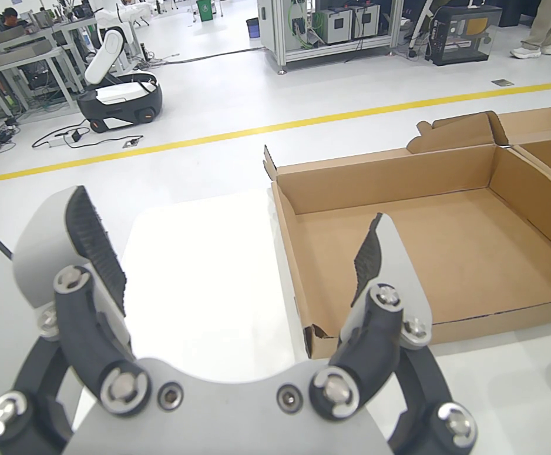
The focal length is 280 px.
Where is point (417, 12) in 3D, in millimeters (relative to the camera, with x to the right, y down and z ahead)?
(1414, -2096, 2703)

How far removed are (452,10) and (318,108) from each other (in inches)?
58.24

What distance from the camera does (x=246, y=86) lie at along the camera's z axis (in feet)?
8.88

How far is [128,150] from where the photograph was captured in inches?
80.20

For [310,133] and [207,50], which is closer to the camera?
[310,133]

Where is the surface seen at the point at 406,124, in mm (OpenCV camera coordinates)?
(877, -690, 1965)

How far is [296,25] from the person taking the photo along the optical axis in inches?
105.25

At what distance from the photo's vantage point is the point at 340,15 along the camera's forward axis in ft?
8.51

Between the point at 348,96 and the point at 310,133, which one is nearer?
the point at 310,133

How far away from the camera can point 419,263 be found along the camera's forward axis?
1.184 feet

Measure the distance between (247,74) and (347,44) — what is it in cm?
105.4

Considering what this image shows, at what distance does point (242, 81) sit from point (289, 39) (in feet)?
2.04

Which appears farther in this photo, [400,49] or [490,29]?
[400,49]

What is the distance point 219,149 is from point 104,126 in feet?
4.04

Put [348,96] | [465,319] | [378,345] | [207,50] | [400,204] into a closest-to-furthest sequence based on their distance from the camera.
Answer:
[378,345] < [465,319] < [400,204] < [348,96] < [207,50]

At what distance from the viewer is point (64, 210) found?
3.06 inches

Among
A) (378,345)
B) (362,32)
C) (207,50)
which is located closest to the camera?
(378,345)

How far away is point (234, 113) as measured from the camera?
231.2 cm

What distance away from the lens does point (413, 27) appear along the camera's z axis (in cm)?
277.1

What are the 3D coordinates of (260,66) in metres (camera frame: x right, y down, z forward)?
(-0.154, -1.842, 3.079)

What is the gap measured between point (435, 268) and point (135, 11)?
2485mm

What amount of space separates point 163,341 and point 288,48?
10.447 ft

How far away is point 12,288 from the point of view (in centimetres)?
42.1
